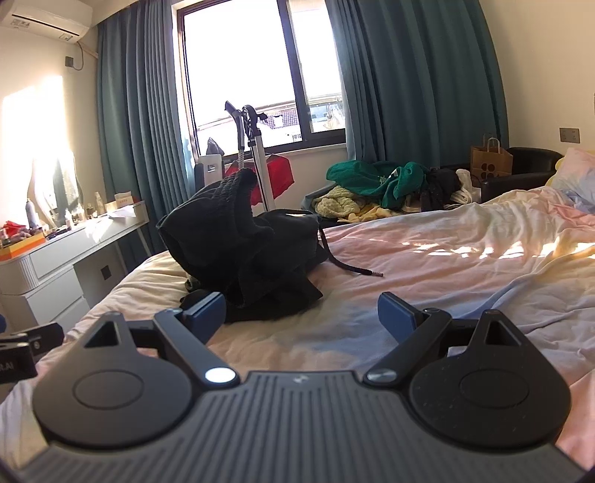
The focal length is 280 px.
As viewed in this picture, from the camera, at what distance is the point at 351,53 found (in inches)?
59.68

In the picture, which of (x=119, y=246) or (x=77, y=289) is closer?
(x=77, y=289)

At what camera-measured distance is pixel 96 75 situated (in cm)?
156.7

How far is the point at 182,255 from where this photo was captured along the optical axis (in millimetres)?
446

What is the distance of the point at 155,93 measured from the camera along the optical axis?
5.355 ft

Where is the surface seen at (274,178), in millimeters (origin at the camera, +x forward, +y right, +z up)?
(1497, -155, 289)

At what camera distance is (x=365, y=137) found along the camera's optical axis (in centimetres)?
168.2

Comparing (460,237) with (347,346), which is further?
(460,237)

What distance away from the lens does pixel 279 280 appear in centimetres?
46.5

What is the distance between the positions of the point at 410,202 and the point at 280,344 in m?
1.241

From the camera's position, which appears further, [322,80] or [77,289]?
[322,80]

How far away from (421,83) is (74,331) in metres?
2.108

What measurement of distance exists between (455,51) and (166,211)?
8.041 feet

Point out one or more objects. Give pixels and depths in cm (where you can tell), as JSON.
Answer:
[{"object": "brown paper bag", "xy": [490, 159], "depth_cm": 143.5}, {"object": "air conditioner", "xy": [48, 18]}, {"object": "dark armchair", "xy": [527, 171]}]

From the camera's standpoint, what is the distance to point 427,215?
0.708 m

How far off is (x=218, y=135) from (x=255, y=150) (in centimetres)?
92.7

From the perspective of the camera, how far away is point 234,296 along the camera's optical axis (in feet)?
1.467

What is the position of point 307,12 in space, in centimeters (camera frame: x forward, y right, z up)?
(164.1, 3.4, 168.4)
